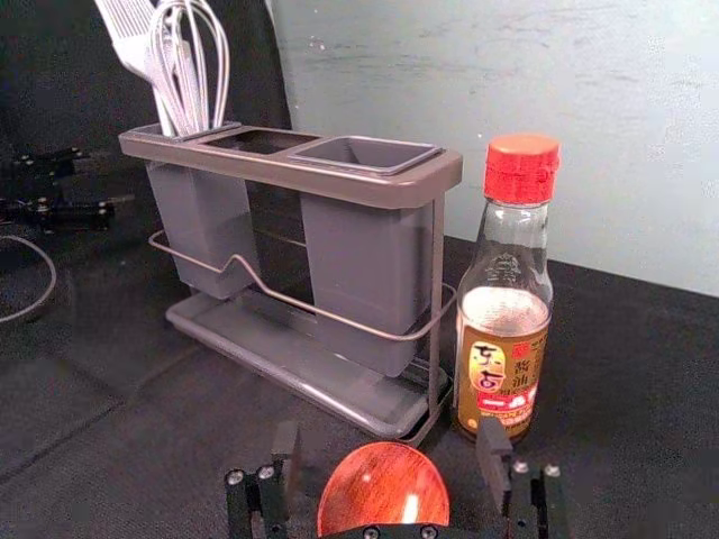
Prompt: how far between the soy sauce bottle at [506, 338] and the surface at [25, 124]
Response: 837mm

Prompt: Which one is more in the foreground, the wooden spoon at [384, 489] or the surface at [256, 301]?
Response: the wooden spoon at [384, 489]

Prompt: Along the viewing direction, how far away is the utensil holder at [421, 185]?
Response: 186mm

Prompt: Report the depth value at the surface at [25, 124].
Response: 713mm

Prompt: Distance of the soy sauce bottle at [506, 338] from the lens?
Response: 213mm

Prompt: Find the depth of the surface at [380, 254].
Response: 213mm

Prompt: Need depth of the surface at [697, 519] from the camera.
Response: 216mm

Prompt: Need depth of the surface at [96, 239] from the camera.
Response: 557mm

